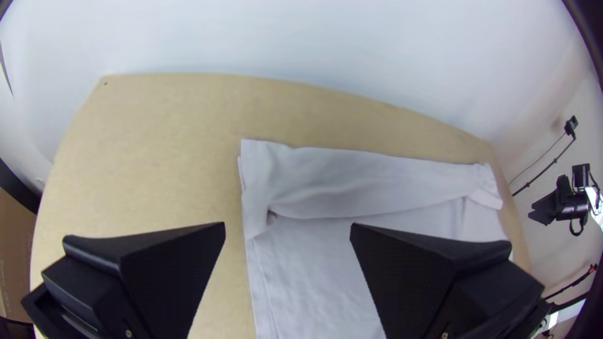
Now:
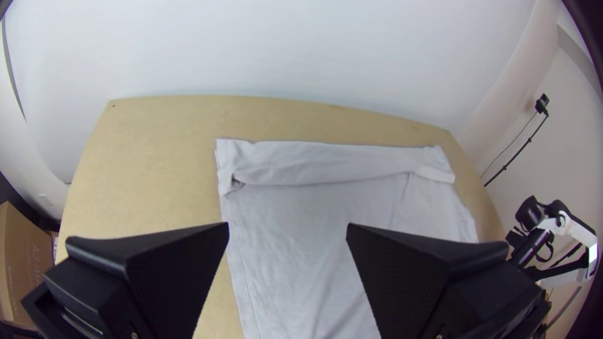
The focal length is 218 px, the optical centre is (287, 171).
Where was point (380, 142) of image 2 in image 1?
[436, 155]
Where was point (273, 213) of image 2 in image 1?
[322, 262]
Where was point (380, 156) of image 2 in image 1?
[438, 175]
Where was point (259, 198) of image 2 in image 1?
[303, 239]
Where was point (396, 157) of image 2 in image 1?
[454, 178]
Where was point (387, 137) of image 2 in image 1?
[441, 149]
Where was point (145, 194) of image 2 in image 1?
[133, 223]
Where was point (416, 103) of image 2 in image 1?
[465, 111]
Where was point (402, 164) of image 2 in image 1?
[461, 187]
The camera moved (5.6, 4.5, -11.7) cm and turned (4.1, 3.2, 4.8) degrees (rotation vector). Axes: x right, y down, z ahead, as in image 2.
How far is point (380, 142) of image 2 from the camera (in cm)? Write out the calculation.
Same point in image 1: (436, 155)
Lens distortion: too large to triangulate
Estimated depth ≈ 52.6 cm
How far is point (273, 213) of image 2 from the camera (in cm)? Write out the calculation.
Same point in image 1: (322, 262)
Lens distortion: too large to triangulate
Estimated depth ≈ 32.7 cm
